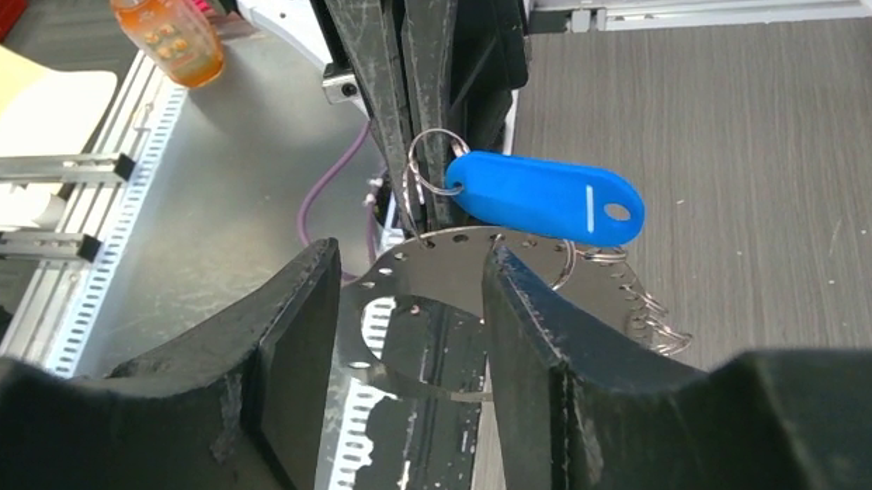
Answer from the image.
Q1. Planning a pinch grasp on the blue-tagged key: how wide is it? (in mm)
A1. Approximately 17 mm.

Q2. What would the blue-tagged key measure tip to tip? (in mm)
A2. Approximately 48 mm.

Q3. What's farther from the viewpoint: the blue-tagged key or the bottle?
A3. The bottle.

